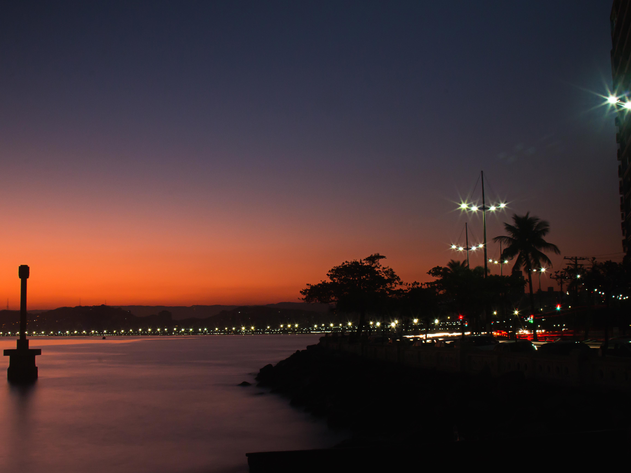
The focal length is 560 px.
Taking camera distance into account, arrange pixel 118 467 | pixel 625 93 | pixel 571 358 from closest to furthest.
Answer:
pixel 571 358
pixel 118 467
pixel 625 93

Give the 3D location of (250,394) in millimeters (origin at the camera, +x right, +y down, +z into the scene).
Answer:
(-5207, 12606, 44753)

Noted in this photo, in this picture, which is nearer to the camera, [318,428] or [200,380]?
[318,428]

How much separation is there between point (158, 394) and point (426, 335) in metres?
29.9

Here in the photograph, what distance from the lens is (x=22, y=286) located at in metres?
43.5

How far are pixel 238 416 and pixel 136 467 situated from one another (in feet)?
37.4

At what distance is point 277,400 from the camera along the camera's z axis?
3860 cm

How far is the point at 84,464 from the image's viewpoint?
2370 centimetres

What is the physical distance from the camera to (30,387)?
159 feet

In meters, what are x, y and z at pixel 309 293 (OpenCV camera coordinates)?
(-0.65, 6.76, 66.45)

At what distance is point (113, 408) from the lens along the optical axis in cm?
3980

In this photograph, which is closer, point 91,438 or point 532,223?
point 91,438

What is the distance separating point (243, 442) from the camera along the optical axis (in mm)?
27075

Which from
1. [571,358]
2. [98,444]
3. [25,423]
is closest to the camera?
[571,358]

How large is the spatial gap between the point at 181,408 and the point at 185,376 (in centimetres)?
2642

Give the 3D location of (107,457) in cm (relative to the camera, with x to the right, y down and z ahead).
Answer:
(-908, 969, 2456)

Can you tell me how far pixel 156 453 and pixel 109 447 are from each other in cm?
313

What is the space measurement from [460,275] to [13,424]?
38.6 m

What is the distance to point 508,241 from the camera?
213 ft

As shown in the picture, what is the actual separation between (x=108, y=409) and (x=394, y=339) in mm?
27043

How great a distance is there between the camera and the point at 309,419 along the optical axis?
3049 centimetres

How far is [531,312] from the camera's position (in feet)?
218

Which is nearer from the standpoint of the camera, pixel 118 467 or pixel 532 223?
pixel 118 467
